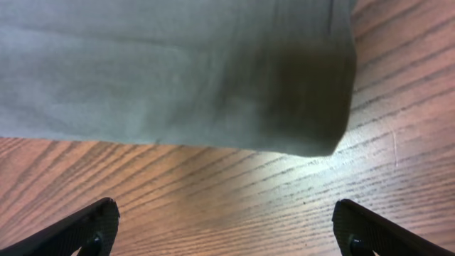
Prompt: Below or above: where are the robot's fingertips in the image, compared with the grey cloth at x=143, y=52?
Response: Below

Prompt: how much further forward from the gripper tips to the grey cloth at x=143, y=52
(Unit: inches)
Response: 2.1

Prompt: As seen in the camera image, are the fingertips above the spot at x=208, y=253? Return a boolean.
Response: True

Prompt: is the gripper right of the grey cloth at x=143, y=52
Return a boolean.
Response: True

